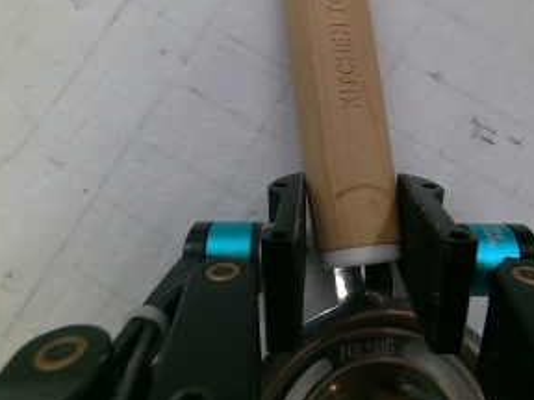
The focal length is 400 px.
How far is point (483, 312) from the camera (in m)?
0.10
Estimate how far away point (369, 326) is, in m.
0.08
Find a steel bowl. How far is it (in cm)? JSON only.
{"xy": [375, 384], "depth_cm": 8.4}
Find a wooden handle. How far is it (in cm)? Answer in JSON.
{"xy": [342, 86], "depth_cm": 9.1}
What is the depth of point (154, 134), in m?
0.11
